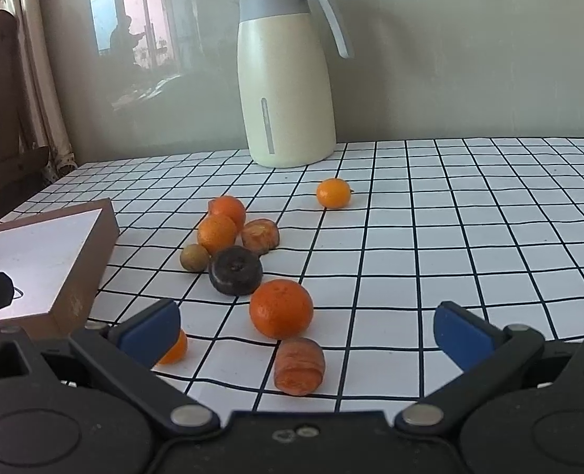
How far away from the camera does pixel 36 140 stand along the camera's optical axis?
0.73m

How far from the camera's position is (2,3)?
0.59 m

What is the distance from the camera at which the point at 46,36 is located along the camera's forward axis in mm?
675

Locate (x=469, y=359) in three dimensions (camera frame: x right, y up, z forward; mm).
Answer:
(51, -36, 101)

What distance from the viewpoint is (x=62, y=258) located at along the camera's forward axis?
39.9cm

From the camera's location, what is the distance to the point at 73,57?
2.258 ft

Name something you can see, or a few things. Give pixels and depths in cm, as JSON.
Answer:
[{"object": "large orange", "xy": [281, 309], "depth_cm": 24.6}]

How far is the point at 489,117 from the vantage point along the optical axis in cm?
56.9

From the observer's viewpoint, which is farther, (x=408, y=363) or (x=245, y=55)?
(x=245, y=55)

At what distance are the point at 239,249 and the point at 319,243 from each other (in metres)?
0.09

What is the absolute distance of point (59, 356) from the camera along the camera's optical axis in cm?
7.7

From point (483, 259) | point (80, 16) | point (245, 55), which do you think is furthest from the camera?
point (80, 16)

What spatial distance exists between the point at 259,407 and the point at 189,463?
17.9 centimetres

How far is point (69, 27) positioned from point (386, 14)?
0.65 metres

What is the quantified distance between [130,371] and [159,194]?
501 mm

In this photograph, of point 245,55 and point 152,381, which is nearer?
point 152,381

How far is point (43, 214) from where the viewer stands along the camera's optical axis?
40.8cm

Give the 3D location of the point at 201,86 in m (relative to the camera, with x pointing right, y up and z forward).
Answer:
(-0.166, 0.271, 0.662)
